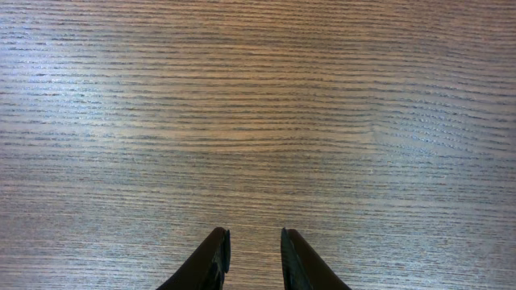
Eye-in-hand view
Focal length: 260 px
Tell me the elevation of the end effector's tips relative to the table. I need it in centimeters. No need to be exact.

About 4 cm

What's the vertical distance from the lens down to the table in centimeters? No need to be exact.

About 13 cm

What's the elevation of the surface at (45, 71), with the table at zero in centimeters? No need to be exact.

About 0 cm

